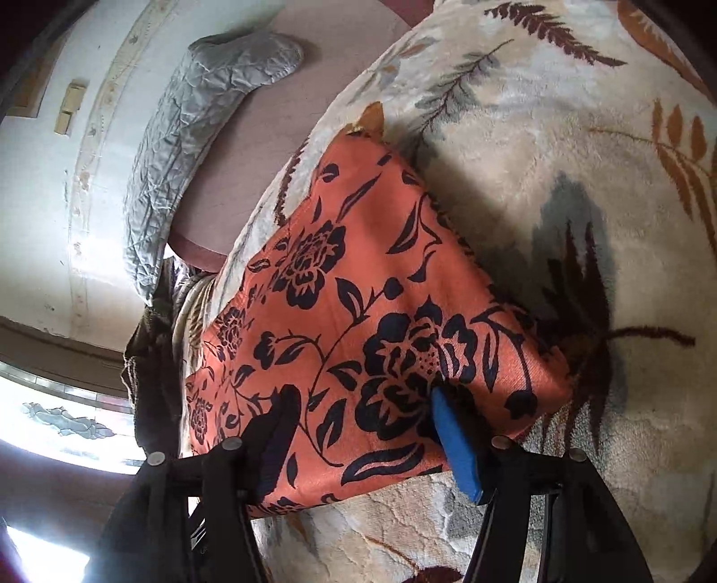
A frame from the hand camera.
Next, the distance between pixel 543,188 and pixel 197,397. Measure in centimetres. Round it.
48 centimetres
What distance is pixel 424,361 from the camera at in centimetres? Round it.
12 centimetres
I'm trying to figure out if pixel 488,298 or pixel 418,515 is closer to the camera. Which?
Pixel 488,298
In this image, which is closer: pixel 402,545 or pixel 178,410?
Pixel 402,545
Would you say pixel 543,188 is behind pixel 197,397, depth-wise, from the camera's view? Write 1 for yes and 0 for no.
0
